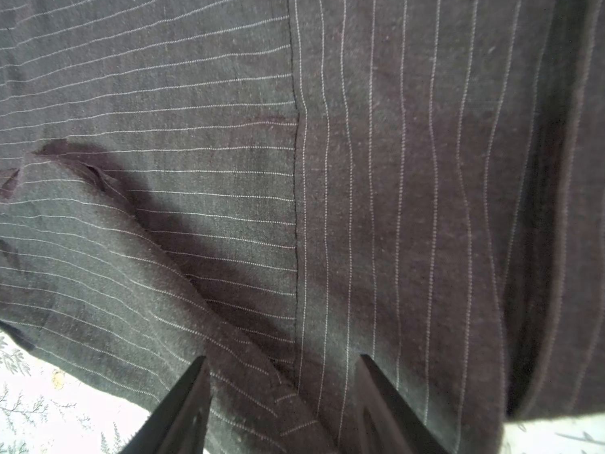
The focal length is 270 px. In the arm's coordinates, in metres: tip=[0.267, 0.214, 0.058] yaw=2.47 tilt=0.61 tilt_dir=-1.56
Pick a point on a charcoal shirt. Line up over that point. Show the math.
Charcoal shirt: at (193, 150)
Spot straight below the gripper: (315, 326)
Offset right in the picture ≈ -0.073 m
Offset up in the picture ≈ 0.087 m
Picture right, in the arm's axes = (cos(yaw), sin(yaw)) = (cos(2.47), sin(2.47)) = (-0.783, 0.622)
Picture up, in the arm's axes = (-sin(yaw), cos(yaw)) = (-0.622, -0.783)
Move = offset right × picture right + offset up × picture up = -0.073 × (-0.783, 0.622) + 0.087 × (-0.622, -0.783) = (0.003, -0.114) m
Target = tip + move = (0.267, 0.214) + (0.003, -0.114) = (0.270, 0.100) m
Distance to move = √(0.003² + (-0.114)²) = 0.114 m
Lined up to begin with (within 0.02 m)? 0.114 ≥ 0.02, so no
